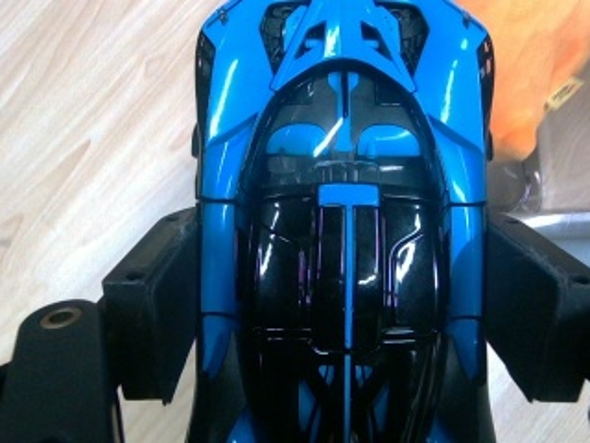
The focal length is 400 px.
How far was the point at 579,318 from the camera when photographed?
0.222 feet

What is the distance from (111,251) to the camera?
280 millimetres

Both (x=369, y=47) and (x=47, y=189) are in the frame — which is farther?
(x=47, y=189)

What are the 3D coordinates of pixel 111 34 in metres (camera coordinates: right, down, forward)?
(-0.142, -0.145, 0.309)

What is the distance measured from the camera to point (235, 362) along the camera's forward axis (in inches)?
3.25

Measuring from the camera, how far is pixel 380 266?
0.266 ft

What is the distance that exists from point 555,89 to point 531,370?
0.18 m

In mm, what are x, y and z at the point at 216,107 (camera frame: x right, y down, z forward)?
(-17, -25, 89)

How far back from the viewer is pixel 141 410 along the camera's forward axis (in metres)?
0.26

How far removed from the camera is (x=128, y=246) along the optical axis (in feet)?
0.92

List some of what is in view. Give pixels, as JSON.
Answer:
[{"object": "blue toy car", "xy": [342, 185]}]

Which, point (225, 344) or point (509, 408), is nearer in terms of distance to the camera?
point (225, 344)

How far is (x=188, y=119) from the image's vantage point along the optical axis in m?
0.29

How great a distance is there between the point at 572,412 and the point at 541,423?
0.02 m

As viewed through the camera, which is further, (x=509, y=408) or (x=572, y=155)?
(x=572, y=155)

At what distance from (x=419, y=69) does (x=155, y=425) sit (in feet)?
0.87

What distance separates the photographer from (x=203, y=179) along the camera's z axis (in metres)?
0.09

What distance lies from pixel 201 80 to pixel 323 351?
6.5 centimetres
